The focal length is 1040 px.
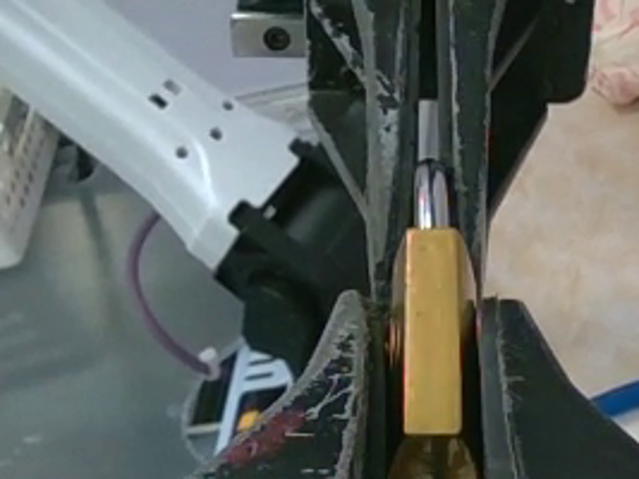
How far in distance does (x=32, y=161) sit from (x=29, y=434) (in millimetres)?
247

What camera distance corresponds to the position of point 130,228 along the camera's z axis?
2.523ft

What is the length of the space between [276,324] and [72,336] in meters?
0.246

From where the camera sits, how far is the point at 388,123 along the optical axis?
0.521 ft

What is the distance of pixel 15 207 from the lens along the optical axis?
78.0cm

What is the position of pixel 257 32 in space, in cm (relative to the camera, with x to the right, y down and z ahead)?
(-1.3, -4.5, 22.8)

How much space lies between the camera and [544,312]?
1.905 ft

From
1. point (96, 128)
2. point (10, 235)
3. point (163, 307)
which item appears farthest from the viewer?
point (10, 235)

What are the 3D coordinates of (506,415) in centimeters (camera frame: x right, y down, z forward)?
(1.8, 1.7, 10.0)

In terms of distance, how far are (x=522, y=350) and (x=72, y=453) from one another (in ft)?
1.789

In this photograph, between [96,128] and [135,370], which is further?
[135,370]

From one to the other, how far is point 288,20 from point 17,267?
0.598 m

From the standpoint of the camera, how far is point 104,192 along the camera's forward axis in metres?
0.815

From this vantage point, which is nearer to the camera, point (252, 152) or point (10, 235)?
point (252, 152)

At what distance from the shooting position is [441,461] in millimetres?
128

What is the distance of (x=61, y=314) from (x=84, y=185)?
141 millimetres

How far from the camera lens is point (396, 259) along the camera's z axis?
15.0cm

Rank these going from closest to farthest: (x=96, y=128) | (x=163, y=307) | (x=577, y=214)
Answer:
(x=96, y=128), (x=577, y=214), (x=163, y=307)

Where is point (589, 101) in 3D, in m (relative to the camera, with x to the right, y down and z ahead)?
(0.188, -0.095, 0.698)

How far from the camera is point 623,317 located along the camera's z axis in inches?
21.97

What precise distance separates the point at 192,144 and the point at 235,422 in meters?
0.191

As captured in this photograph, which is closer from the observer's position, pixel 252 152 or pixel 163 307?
pixel 252 152

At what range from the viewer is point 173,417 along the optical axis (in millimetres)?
620
